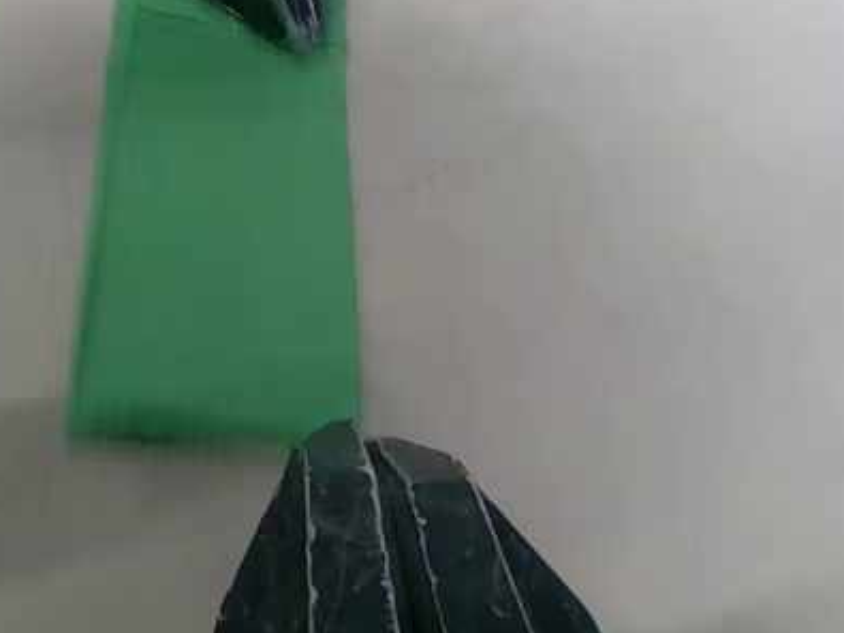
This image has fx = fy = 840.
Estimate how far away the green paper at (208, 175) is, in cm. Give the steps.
Actual size ≈ 3.6 cm
Endpoints: (95, 175), (347, 175)
Apparent size = 347 - 95 = 252 px
Depth = focal length * actual size / apparent size = 840 * 3.6 / 252 = 12.0 cm
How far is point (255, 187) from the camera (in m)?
0.12
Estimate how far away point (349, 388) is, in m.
0.11
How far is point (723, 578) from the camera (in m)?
0.10
